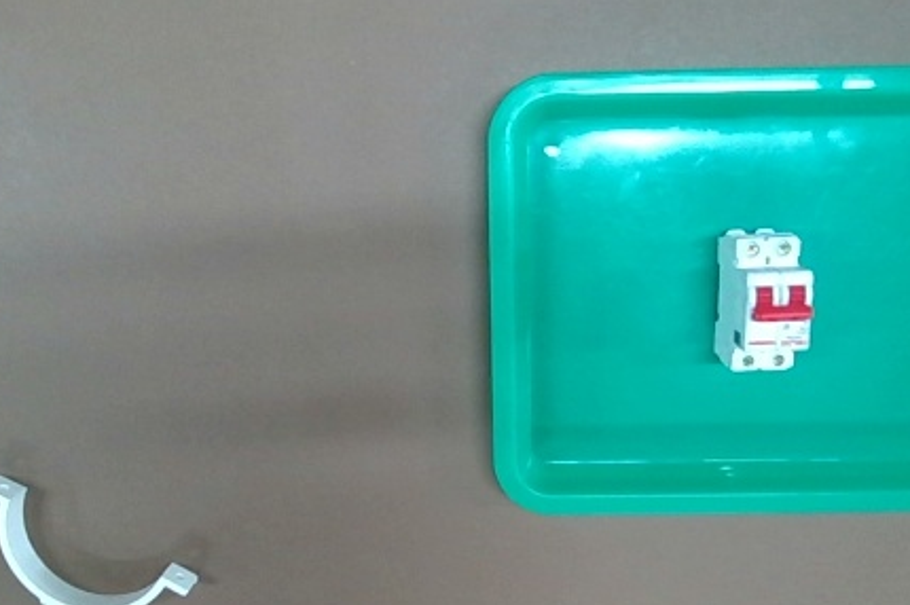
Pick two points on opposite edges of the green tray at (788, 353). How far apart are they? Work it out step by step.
Real size ≈ 26.2 cm
Opposite edges: (786, 70), (790, 510)
Size in the image = √((790 − 786)² + (510 − 70)²) = 440 px
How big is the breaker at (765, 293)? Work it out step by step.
Real size ≈ 8.0 cm
Opposite edges: (765, 229), (765, 369)
Size in the image = 369 − 229 = 140 px
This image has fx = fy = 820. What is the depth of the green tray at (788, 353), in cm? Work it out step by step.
Depth = focal length × real size / size in the image = 820 × 26.2 / 440 = 48.8 cm
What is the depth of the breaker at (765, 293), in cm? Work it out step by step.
Depth = focal length × real size / size in the image = 820 × 8.0 / 140 = 46.9 cm
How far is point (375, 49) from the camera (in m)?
0.47
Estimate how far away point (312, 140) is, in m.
0.49
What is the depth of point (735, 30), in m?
0.47
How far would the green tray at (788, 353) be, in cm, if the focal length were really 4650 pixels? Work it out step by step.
Depth = focal length × real size / size in the image = 4650 × 26.2 / 440 = 276.9 cm
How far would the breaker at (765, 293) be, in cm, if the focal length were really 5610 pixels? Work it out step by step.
Depth = focal length × real size / size in the image = 5610 × 8.0 / 140 = 320.6 cm
